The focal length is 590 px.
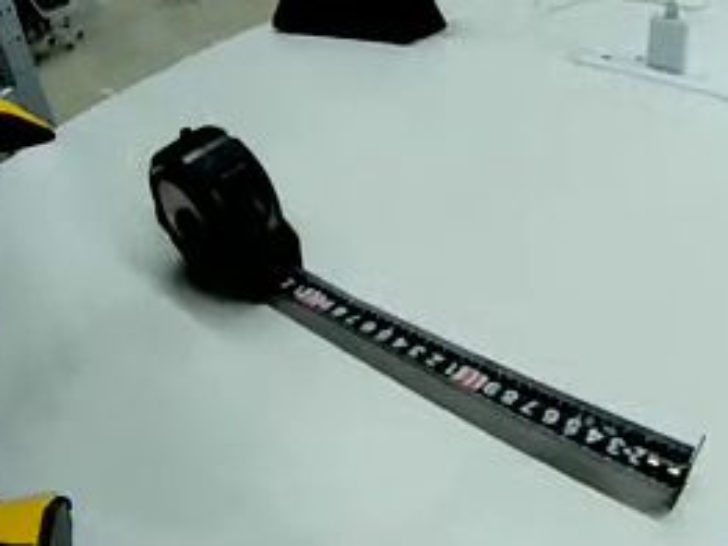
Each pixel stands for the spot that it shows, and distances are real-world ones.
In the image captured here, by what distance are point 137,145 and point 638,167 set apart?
42.5 cm

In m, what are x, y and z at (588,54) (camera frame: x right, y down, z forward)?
(0.221, -0.215, 0.522)

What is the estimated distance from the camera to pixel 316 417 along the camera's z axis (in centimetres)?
25.8

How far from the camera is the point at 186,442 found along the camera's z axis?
0.843ft

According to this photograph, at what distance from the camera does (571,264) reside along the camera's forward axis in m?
0.306

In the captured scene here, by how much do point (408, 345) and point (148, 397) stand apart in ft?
0.440

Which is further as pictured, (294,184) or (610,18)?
(610,18)

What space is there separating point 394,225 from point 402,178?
0.053m

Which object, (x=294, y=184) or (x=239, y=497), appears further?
(x=294, y=184)

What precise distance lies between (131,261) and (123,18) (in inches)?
161.66

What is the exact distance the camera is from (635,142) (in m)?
0.389

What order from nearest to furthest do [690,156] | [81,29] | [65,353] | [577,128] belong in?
[65,353]
[690,156]
[577,128]
[81,29]

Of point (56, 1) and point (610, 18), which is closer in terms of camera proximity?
point (610, 18)

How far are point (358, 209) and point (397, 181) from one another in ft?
0.128

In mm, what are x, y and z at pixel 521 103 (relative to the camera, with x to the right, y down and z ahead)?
(129, -138, 455)

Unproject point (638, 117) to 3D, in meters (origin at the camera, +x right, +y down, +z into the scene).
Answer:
(0.216, -0.120, 0.416)

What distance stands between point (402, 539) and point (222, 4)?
151.52 inches

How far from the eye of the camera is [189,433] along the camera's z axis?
0.260 meters

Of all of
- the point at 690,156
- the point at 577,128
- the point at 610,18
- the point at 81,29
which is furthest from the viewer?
the point at 81,29

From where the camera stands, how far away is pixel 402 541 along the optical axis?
0.208 metres

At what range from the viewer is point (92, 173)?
19.02 inches

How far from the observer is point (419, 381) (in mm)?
259

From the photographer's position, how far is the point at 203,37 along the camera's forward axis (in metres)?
2.963
